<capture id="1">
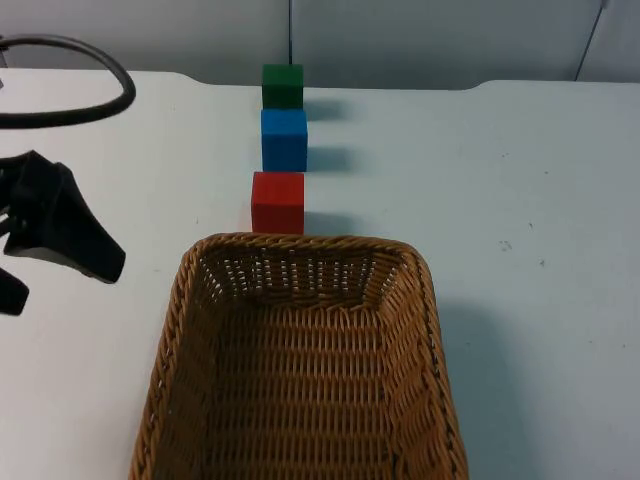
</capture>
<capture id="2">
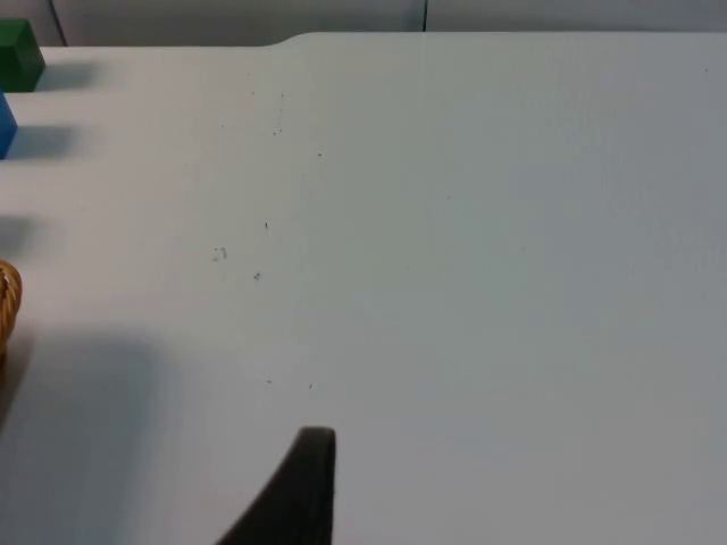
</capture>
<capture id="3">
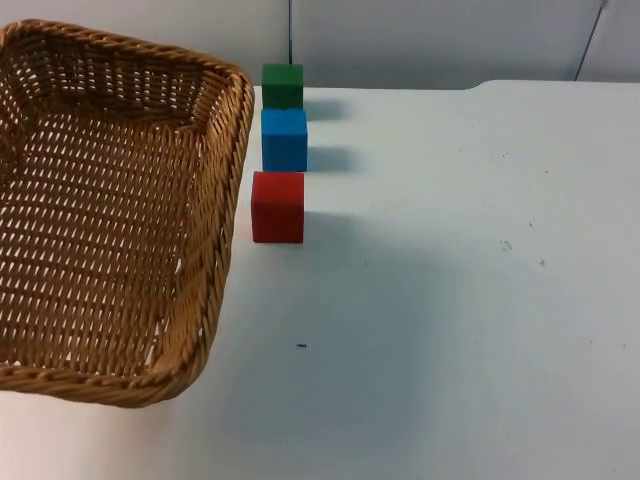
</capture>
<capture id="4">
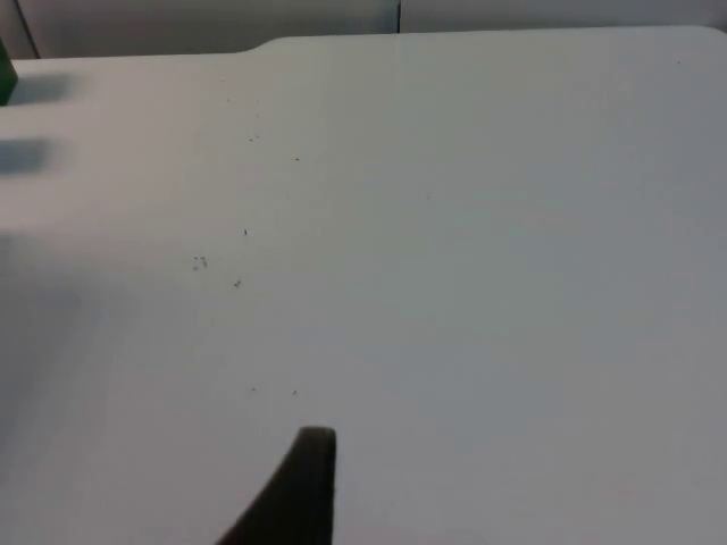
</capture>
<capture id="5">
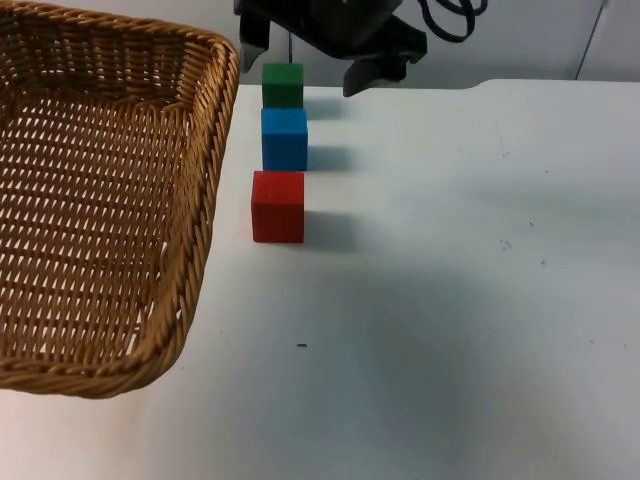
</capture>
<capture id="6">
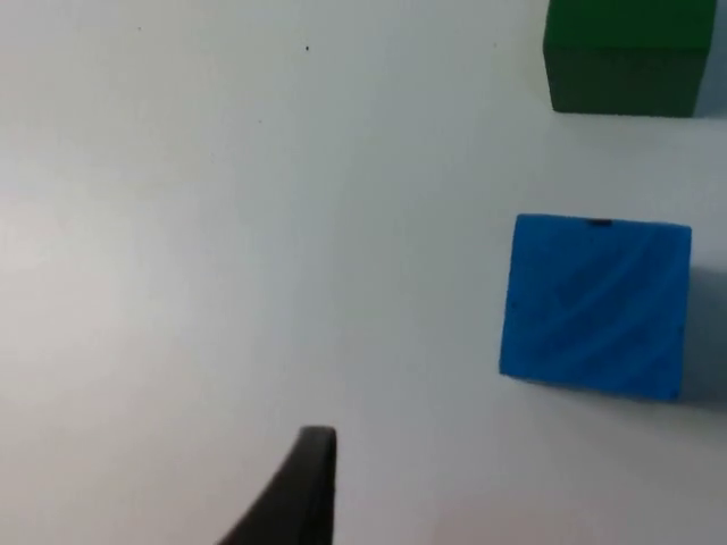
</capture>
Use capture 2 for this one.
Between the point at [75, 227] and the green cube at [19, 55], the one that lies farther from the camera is the green cube at [19, 55].
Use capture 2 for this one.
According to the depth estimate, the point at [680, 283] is 51.0cm from the camera.
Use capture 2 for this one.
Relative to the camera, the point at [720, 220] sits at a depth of 55.4cm.
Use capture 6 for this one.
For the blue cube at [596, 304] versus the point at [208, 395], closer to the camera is the blue cube at [596, 304].
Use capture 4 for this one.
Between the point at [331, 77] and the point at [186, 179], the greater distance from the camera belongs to the point at [331, 77].
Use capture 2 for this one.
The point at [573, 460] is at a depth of 41.4cm.
